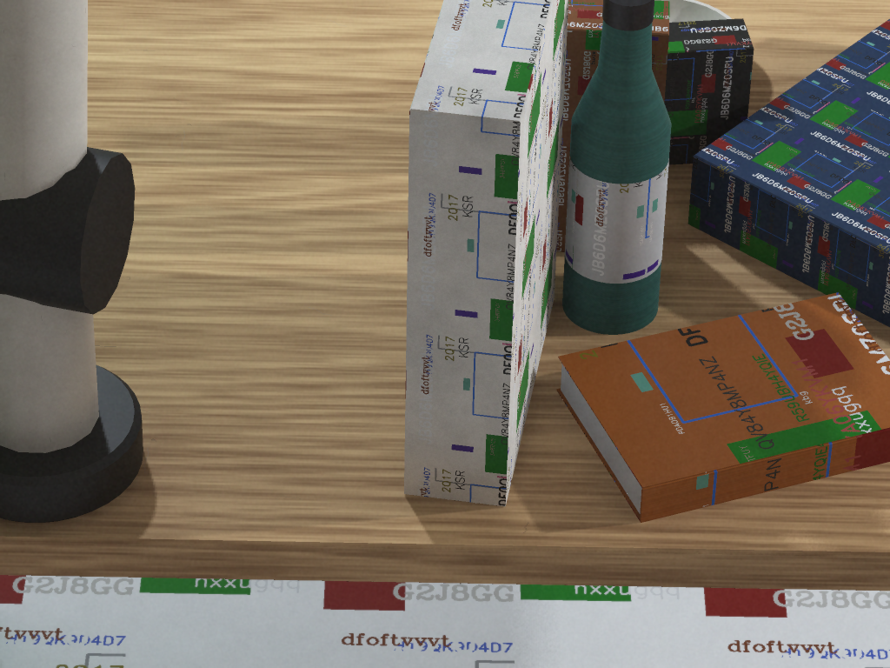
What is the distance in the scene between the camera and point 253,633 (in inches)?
115.65

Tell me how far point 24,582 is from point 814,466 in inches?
45.59

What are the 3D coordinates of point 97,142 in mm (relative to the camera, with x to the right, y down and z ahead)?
(-230, -127, 2254)

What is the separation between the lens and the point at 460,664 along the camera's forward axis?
9.556ft

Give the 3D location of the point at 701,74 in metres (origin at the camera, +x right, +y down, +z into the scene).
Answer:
(0.166, -0.168, 2.203)

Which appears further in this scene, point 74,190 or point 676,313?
point 676,313

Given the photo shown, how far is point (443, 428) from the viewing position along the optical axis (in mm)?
1947

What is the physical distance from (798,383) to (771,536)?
0.113m

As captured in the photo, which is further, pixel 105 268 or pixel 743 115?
pixel 743 115

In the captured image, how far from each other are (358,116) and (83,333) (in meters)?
0.415

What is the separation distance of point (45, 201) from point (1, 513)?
20.9 cm

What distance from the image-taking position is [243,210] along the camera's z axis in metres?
2.198

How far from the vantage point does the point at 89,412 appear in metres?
1.958

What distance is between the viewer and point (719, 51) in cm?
219.3

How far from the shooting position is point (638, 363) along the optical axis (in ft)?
6.696

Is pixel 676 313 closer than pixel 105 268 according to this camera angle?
No

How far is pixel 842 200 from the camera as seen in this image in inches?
83.64
